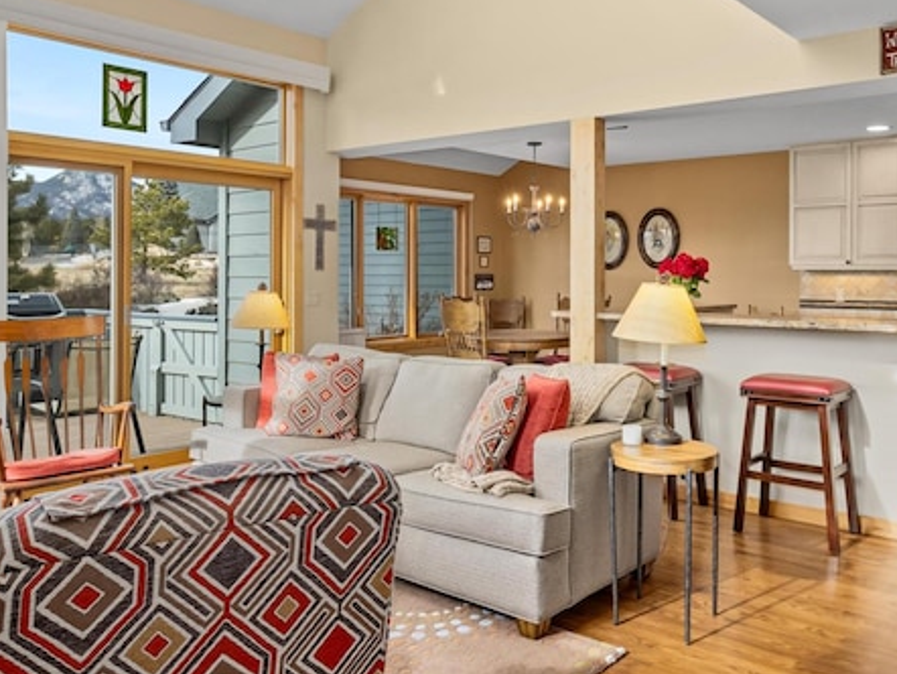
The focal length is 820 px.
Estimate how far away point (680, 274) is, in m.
3.655
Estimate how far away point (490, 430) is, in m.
3.278
